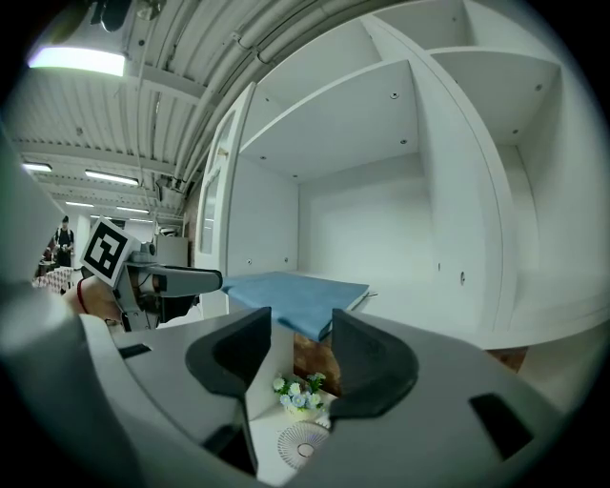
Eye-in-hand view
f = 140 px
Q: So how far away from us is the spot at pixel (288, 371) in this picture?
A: Around 41.6 cm
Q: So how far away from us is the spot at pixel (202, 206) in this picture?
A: Around 45.9 cm
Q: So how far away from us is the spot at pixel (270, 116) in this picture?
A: Around 40.4 cm
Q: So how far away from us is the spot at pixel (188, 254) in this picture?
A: Around 211.1 cm
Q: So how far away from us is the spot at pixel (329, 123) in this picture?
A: Around 23.1 cm
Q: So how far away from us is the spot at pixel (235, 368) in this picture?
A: Around 6.3 cm
